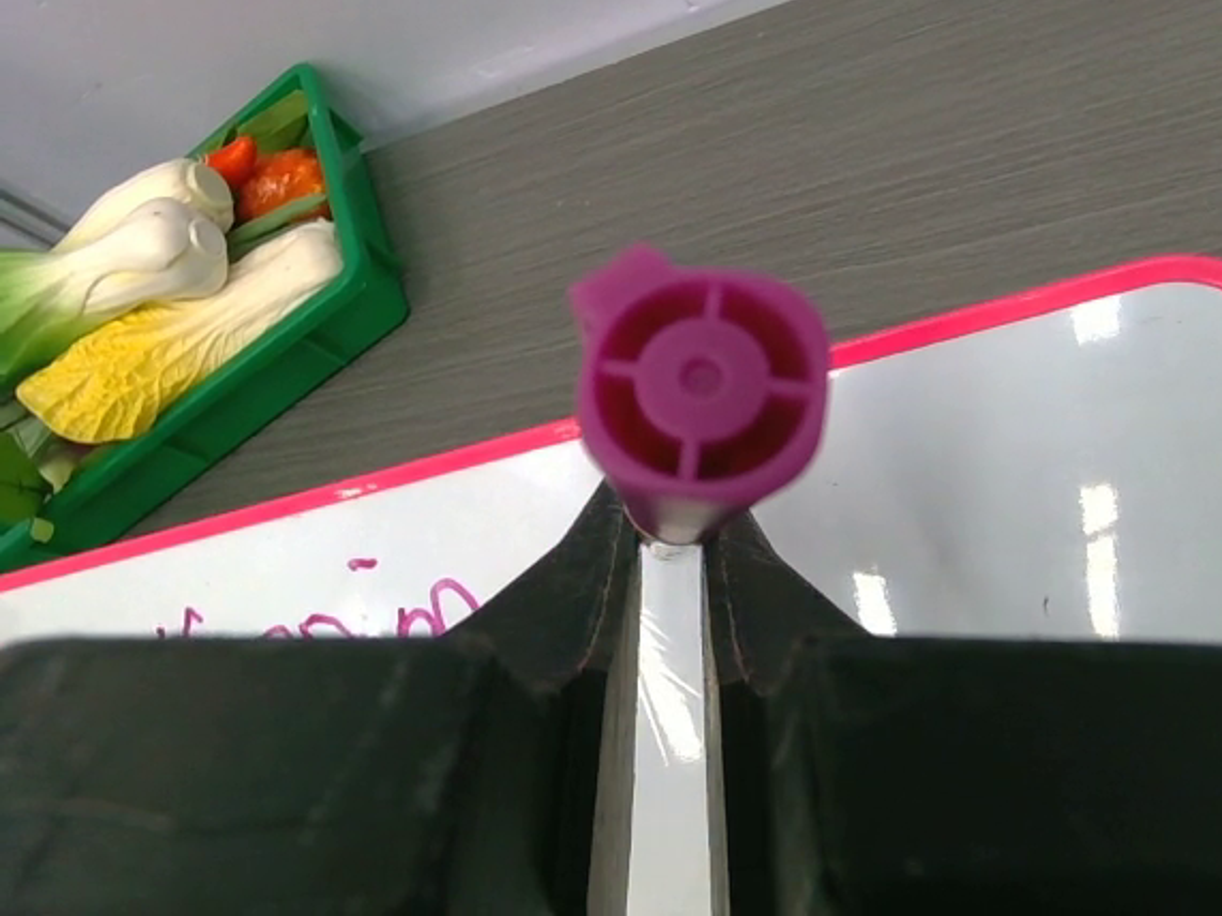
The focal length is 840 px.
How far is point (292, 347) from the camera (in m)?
0.506
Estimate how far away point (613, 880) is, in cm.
8.4
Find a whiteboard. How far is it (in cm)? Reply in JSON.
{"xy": [1101, 454], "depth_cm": 17.9}
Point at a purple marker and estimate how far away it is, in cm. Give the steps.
Position in the image: (700, 392)
Edge pixels: (621, 257), (774, 491)
Span in pixels = sqrt((774 - 621)^2 + (491 - 257)^2) = 280 px
Real span ≈ 1.8 cm
Depth = focal length * real span / span in pixels = 840 * 1.8 / 280 = 5.4 cm
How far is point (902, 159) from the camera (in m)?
0.423
